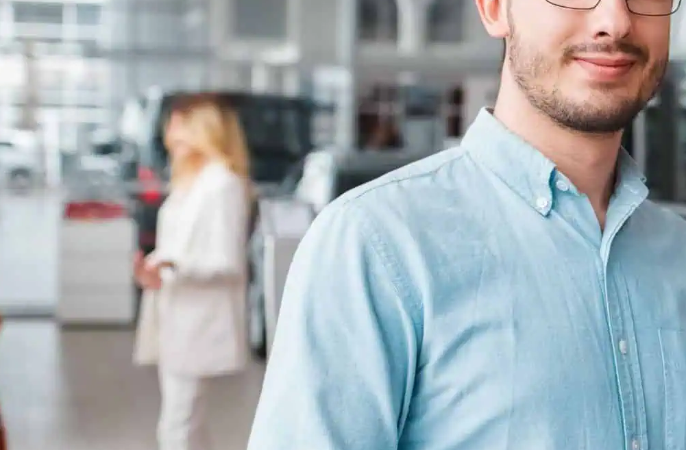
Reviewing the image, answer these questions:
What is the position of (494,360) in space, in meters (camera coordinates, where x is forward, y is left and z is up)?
(1.34, -0.14, -0.13)

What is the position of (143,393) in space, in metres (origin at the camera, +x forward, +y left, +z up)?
(8.61, 1.17, -0.99)

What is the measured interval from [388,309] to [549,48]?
29cm

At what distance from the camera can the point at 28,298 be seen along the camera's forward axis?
12277 millimetres

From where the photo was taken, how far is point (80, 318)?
1152 cm

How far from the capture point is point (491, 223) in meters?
1.39

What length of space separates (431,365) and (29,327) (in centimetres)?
1051

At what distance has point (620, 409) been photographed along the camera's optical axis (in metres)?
1.37

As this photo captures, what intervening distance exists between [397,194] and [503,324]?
0.16 meters

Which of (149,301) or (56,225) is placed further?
(56,225)

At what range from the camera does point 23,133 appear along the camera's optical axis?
1211 centimetres

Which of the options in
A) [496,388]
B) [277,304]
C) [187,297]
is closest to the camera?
[496,388]

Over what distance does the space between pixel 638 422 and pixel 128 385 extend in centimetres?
768

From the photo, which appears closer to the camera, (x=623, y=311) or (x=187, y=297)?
(x=623, y=311)

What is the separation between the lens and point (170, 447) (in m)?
4.79

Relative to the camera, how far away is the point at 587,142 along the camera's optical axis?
144cm

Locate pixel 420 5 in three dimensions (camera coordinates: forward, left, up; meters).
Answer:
(12.54, -0.67, 1.88)

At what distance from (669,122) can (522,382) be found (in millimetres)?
10028

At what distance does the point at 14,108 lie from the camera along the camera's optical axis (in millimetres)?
12026

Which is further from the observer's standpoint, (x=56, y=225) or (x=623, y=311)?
(x=56, y=225)

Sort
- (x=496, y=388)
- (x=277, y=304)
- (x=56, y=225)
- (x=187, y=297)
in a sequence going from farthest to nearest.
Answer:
1. (x=56, y=225)
2. (x=277, y=304)
3. (x=187, y=297)
4. (x=496, y=388)

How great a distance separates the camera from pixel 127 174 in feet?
39.6

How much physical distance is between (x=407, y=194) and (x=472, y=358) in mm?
171
